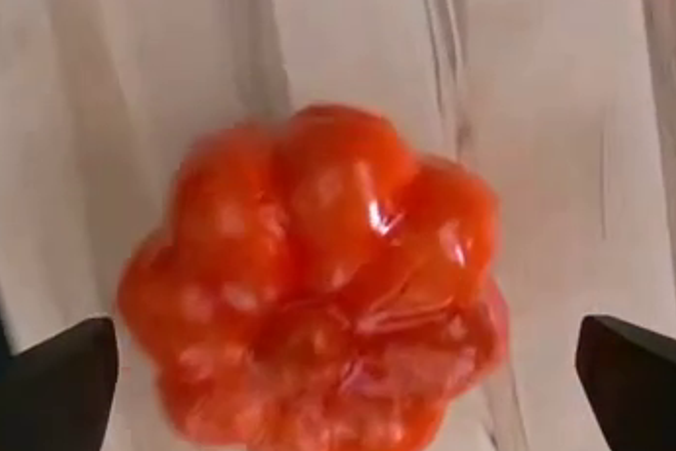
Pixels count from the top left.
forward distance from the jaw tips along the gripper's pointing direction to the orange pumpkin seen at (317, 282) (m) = 0.01
